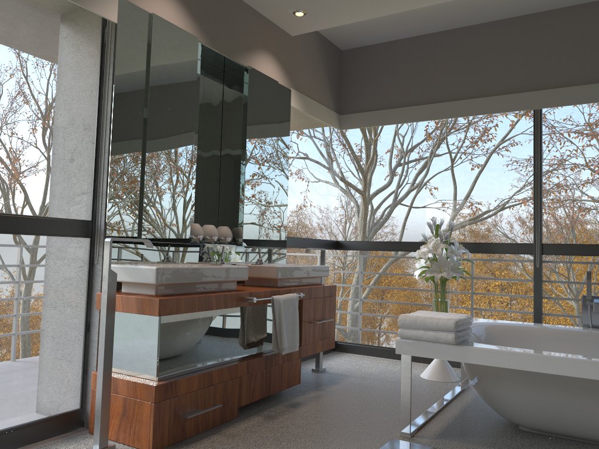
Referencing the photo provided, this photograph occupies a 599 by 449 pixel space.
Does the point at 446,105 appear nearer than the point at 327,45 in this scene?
Yes

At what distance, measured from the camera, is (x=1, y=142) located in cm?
2008

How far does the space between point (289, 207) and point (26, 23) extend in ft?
14.7

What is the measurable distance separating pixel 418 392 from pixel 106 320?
2.23 m

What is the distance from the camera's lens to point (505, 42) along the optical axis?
4.42m

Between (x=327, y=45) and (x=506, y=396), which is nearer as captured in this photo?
(x=506, y=396)

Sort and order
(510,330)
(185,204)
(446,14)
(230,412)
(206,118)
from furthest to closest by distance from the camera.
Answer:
(446,14) > (206,118) > (510,330) > (185,204) > (230,412)

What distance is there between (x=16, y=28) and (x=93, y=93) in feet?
4.52

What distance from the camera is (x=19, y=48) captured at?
7.09 meters

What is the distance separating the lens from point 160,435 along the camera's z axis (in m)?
2.44

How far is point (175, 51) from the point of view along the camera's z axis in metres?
3.17

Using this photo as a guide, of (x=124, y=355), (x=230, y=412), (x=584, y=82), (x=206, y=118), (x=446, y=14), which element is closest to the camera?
(x=124, y=355)

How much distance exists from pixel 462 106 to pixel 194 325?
10.2ft

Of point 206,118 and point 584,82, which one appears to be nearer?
point 206,118

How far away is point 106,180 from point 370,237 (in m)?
16.2

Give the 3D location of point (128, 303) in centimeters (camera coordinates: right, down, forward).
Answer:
(-84, 41, 254)

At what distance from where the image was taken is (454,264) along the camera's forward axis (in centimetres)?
405

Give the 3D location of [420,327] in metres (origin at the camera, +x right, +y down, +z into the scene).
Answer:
(0.63, 0.56, 2.70)

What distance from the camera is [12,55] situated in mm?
4401

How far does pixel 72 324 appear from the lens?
19.9ft

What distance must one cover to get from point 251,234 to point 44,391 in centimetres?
376

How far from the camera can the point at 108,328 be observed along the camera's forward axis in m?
2.41

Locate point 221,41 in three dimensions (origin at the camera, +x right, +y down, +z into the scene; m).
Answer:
(-0.54, -1.24, 3.60)
